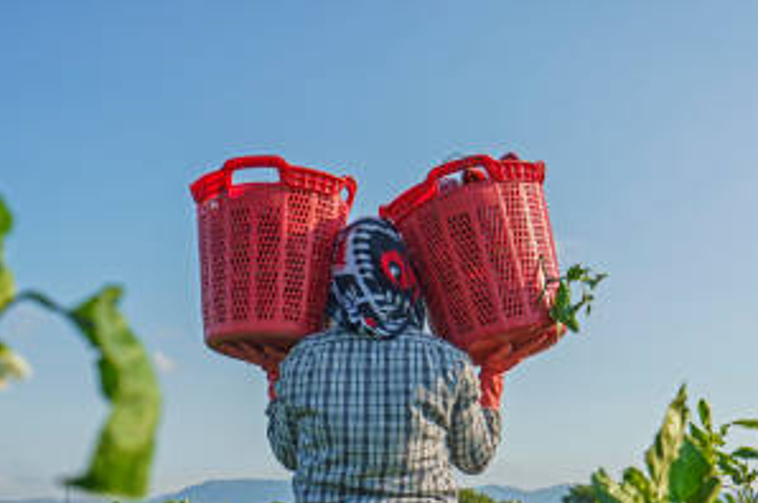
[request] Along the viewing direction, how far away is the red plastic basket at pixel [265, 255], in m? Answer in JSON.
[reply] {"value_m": 2.23}
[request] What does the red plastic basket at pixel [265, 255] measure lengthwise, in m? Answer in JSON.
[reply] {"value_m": 0.43}
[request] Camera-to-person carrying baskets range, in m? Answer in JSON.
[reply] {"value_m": 2.03}
